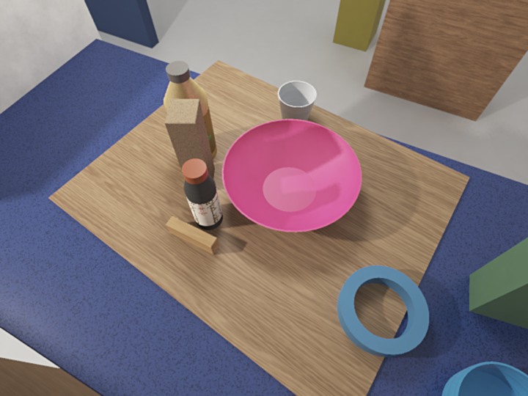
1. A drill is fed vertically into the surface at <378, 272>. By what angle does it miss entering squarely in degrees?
0°
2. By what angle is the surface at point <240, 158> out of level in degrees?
44°
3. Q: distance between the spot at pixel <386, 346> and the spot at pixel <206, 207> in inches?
11 inches
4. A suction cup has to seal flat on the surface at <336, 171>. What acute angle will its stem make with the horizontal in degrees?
51°
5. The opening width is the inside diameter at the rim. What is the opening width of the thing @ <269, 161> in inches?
8 inches
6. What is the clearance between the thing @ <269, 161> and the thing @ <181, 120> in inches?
1 inch
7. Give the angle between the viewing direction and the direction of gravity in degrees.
32°
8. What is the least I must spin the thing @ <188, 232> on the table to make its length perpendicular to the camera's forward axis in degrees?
28°
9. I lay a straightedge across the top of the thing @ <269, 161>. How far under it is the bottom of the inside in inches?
2 inches
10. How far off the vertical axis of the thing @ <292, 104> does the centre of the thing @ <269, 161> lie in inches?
6 inches
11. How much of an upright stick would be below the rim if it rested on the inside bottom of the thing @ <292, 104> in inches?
2 inches
